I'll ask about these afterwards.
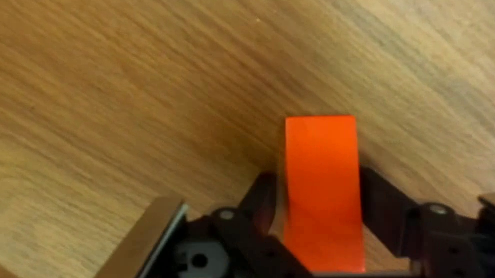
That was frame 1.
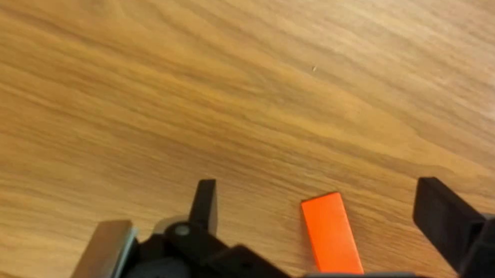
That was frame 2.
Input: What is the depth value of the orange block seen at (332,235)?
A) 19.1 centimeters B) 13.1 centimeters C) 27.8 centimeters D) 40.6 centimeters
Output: C
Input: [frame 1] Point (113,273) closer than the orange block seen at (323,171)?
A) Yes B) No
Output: A
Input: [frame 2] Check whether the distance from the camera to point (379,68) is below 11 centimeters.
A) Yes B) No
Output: B
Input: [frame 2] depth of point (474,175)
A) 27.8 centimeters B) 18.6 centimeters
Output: A
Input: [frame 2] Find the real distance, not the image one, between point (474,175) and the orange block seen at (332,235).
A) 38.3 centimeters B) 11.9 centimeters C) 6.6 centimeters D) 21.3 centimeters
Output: B
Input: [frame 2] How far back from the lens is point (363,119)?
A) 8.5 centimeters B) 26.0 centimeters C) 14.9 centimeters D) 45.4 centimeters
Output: B
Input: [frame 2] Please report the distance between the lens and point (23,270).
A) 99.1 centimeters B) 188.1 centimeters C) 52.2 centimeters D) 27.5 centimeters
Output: D
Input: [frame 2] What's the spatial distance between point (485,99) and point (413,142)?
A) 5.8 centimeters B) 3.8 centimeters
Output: A
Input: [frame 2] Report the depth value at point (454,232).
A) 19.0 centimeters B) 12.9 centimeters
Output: B
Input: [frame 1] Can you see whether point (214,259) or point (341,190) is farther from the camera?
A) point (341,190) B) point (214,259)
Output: A
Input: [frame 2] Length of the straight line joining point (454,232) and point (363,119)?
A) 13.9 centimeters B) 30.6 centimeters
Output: A
